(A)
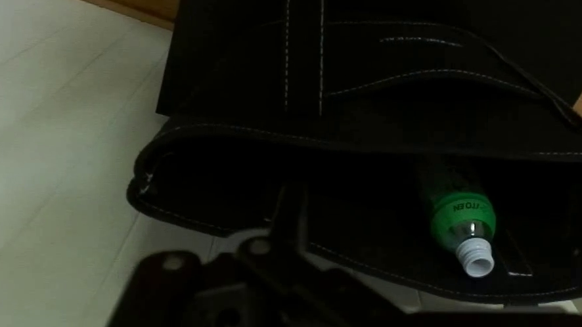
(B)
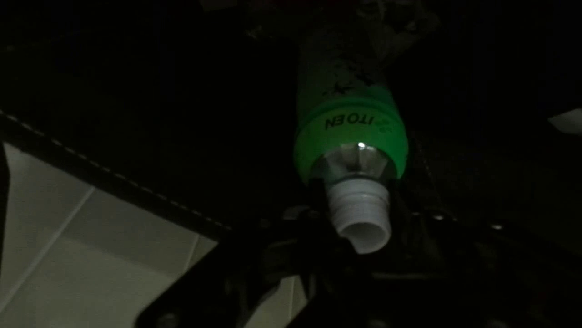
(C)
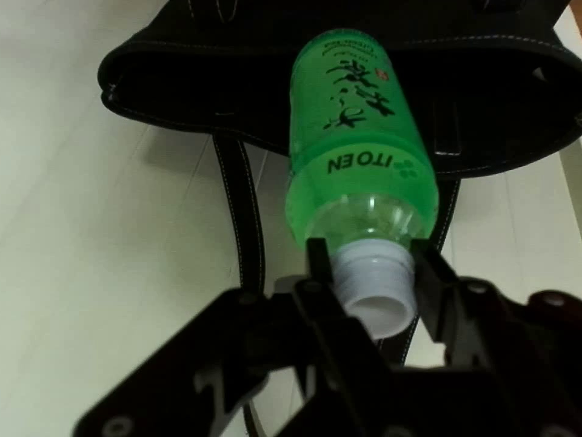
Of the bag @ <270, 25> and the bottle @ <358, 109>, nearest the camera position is the bottle.
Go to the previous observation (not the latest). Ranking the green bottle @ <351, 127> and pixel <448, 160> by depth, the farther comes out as pixel <448, 160>.
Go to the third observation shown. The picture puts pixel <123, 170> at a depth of 57 cm.
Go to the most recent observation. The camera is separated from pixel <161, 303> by 48 cm.
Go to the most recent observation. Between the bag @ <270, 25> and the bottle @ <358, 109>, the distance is 23 cm.
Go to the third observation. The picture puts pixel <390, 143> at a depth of 17 cm.
